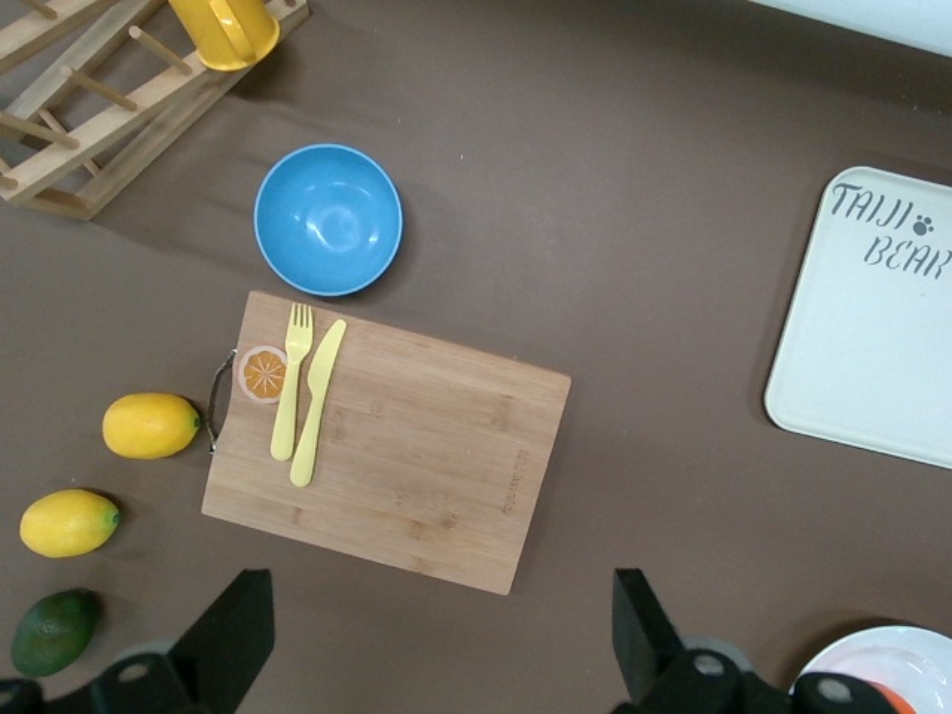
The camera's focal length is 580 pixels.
**Is the wooden cutting board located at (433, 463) on the gripper's line, within 4 centimeters?**
Nope.

**How much distance separates the camera from the wooden cutting board? A rough figure will do. Answer in a sentence.**
From the lens, the wooden cutting board is about 58 centimeters away.

